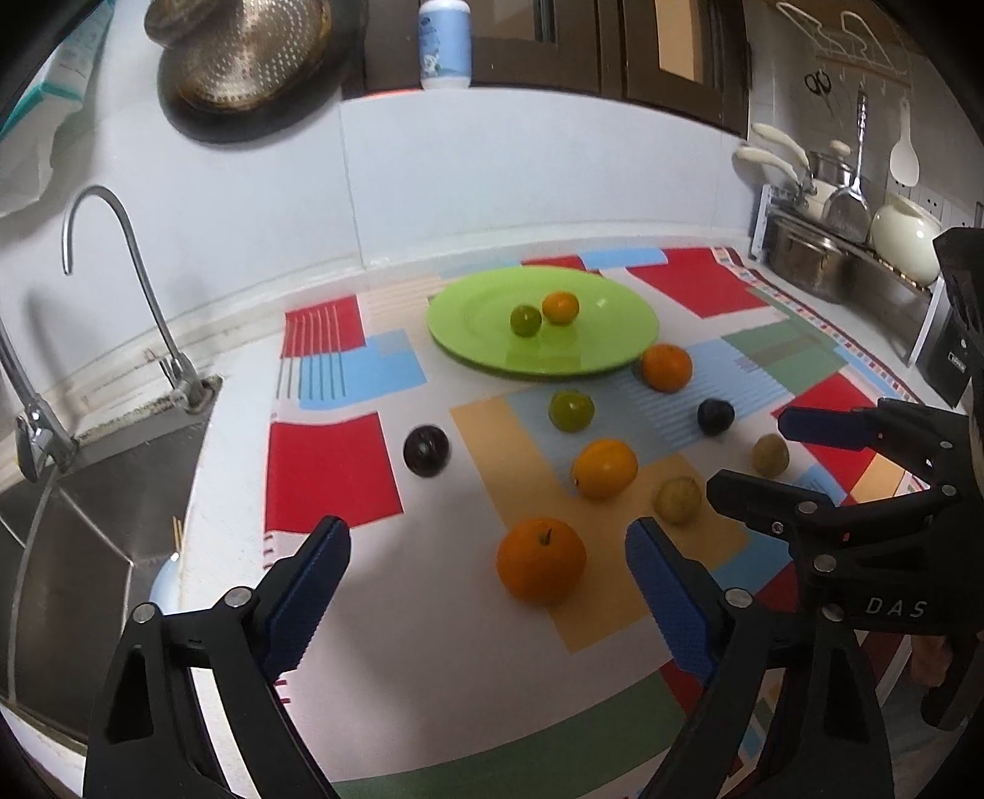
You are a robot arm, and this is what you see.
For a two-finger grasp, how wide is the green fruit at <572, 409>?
0.030 metres
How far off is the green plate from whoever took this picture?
0.335 metres
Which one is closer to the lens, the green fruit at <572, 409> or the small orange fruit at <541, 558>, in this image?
the small orange fruit
